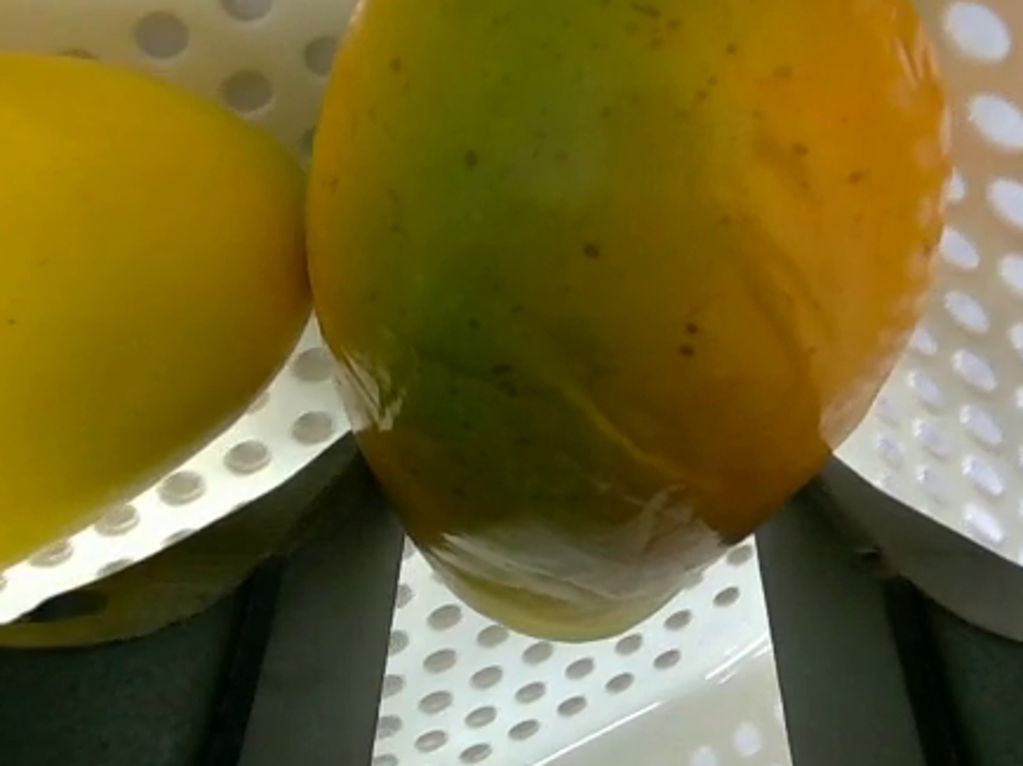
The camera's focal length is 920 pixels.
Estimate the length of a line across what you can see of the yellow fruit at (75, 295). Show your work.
True size ≈ 4.9 cm
Edge pixels: (75, 62), (75, 527)
Size in pixels = 527 − 62 = 465 px
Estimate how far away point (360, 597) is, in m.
0.11
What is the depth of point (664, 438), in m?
0.09
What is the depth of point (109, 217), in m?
0.09
